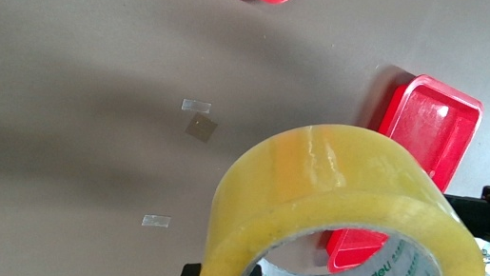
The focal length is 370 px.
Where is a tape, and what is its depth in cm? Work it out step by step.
Pixel: (313, 179)
Edge pixels: (208, 238), (477, 246)
Span in pixels = √((477 - 208)² + (246 - 238)²) = 269 px
True span ≈ 9.6 cm
Depth = focal length · true span / span in pixels = 370 · 9.6 / 269 = 13.2 cm
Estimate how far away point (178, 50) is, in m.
0.341
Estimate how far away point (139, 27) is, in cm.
31.3
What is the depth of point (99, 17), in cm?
29.3
